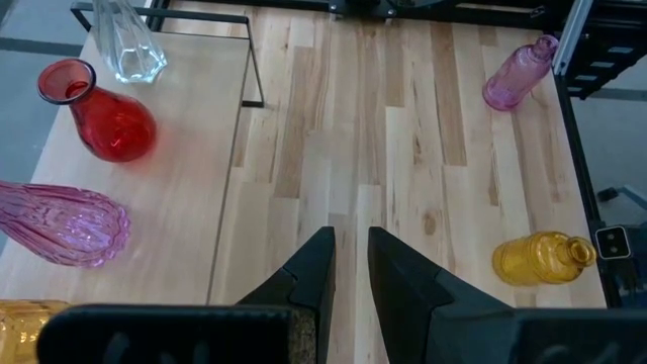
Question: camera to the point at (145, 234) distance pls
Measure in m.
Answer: I'd estimate 0.319 m.

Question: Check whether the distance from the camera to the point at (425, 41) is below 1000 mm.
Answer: Yep

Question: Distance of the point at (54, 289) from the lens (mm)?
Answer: It's 295 mm away.

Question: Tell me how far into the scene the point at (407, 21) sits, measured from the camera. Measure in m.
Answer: About 0.631 m.

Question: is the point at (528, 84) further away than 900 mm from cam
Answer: Nope

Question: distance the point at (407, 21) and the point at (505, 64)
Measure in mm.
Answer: They're about 208 mm apart.

